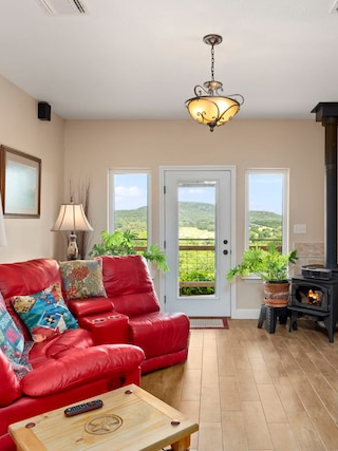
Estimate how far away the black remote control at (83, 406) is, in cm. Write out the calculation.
Edges: (63, 413), (103, 402)
True span across the line of sight ≈ 18.8 cm
Span in pixels = √((103 − 63)² + (413 − 402)²) = 41 px
Focal length ≈ 380 px
Depth = focal length × true span ÷ span in pixels = 380 × 18.8 ÷ 41 = 174.2 cm
